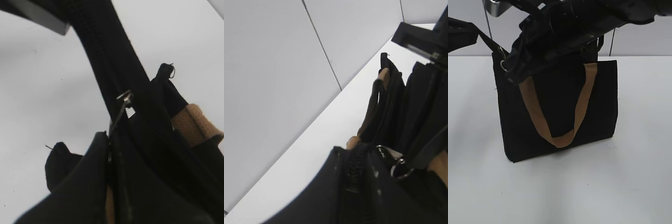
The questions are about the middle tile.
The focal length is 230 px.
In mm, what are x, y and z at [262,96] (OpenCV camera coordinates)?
(-140, -29, 449)

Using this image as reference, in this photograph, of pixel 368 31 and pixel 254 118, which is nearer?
pixel 254 118

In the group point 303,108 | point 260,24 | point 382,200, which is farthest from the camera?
point 303,108

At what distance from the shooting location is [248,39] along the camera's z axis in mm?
394

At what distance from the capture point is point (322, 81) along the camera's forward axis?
54.4cm

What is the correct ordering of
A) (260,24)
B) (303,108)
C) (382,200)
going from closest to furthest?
(382,200)
(260,24)
(303,108)

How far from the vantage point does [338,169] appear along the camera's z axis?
0.096 m

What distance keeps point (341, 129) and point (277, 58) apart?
197mm

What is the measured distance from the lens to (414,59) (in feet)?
1.852

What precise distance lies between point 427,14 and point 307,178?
565 mm

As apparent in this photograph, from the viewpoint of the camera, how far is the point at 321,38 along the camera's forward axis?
0.505 metres

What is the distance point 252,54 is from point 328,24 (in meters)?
0.187

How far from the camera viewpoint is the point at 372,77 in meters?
0.586

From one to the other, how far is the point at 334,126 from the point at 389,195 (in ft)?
1.458

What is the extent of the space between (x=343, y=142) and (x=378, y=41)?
330 millimetres

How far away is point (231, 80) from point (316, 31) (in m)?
0.200

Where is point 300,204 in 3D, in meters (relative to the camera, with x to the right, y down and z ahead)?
(-0.011, 0.028, 0.073)

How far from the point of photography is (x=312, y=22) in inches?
18.69

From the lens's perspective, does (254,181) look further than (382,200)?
Yes

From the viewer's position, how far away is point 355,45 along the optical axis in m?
0.585

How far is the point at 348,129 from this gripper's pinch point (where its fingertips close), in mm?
378

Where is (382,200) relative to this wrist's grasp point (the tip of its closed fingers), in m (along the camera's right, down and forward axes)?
(0.006, -0.001, -0.047)

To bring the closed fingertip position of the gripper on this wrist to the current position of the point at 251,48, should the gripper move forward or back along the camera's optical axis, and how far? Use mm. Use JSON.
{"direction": "forward", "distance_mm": 281}

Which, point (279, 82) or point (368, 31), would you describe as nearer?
point (279, 82)

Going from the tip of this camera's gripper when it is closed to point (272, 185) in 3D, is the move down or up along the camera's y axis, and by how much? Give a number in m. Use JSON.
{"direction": "down", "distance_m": 0.119}

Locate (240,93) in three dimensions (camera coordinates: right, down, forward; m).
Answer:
(-0.168, -0.033, 0.416)

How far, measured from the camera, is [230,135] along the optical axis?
0.435 meters
